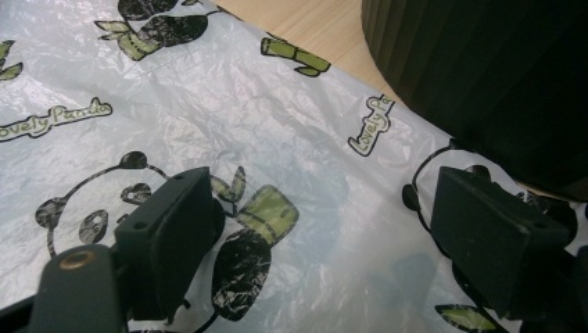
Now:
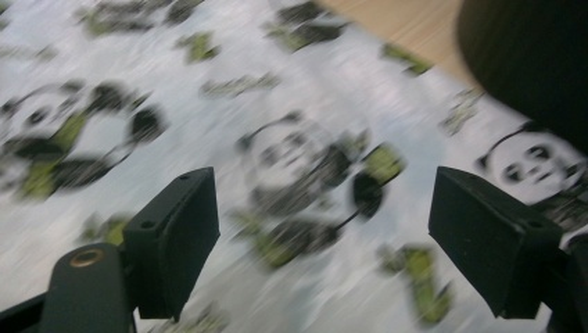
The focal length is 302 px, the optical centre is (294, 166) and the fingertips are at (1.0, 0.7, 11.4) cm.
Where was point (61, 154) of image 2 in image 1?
out of view
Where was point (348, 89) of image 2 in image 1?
[218, 106]
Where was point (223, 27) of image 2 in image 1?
[33, 31]
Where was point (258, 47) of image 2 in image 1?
[82, 59]
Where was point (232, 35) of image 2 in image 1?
[45, 42]
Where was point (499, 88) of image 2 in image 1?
[412, 94]
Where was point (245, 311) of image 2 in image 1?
out of view
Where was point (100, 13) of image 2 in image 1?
out of view
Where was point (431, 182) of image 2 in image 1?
[338, 230]
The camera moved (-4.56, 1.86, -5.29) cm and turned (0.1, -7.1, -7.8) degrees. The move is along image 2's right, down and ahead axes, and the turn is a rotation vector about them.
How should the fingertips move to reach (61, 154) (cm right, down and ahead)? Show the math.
Match in image 1: out of view, so can't triangulate
Estimated depth ≈ 16.4 cm
Right of the camera ≈ -12.8 cm
Down from the camera ≈ -0.7 cm
Offset = (right, down, depth) - fingertips = (-12.8, -0.7, 16.4) - (1.0, 0.7, 11.4) = (-13.8, -1.4, 5.0) cm
Between the fingers? no
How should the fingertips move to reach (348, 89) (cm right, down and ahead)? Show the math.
Match in image 1: (218, 106)
Lens distortion: small
Corrected for the turn = (218, 106) rotated by (-0.1, 7.1, 7.8) degrees = (265, 101)
Disparity in x = 265 - 348 = -83 px
Pixels from centre = 265 - 294 = -29 px
Depth = (focal length · move right - pixels from centre · move ahead) / disparity = (302 · (-4.56) - (-29) · (-5.29)) / (-83) = (-1377.12 - 153.41) / (-83) = -1530.53 / (-83) = 18.4 cm
Right of the camera = (x - centre x) · depth / focal length = (348 - 294) · 18.4 / 302 = 3.3 cm
Down from the camera = (y - centre y) · depth / focal length = (89 - 166) · 18.4 / 302 = -4.7 cm
Offset = (right, down, depth) - fingertips = (3.3, -4.7, 18.4) - (1.0, 0.7, 11.4) = (2.3, -5.4, 7.0) cm
Between the fingers? no
